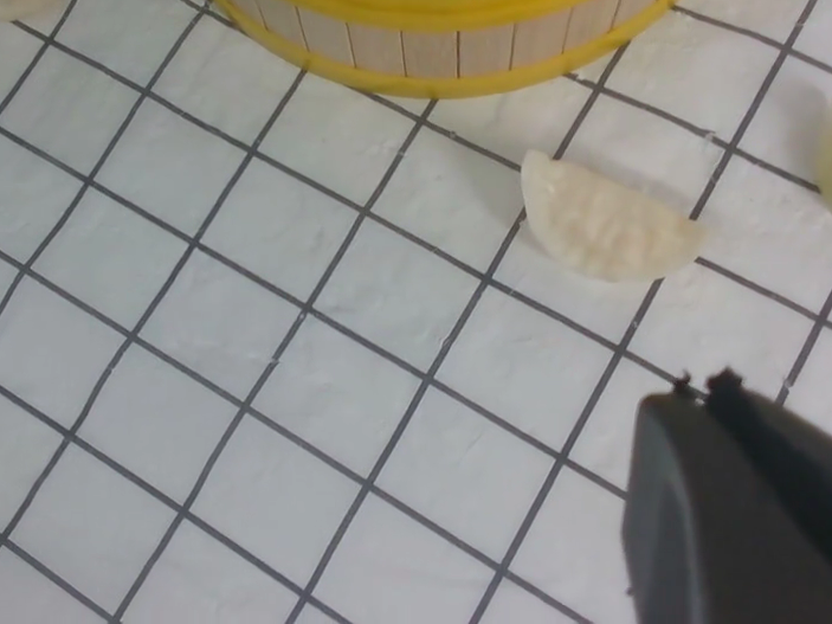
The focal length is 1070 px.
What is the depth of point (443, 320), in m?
0.363
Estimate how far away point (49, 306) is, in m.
0.388
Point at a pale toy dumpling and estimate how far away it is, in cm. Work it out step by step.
Position in the image: (608, 231)
Endpoints: (524, 195), (684, 265)
Apparent size = sqrt((684 - 524)**2 + (265 - 195)**2) = 175 px
Actual size ~ 5.4 cm
Distance = focal length * actual size / apparent size = 1070 * 5.4 / 175 = 33.0 cm
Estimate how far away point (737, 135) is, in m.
0.366
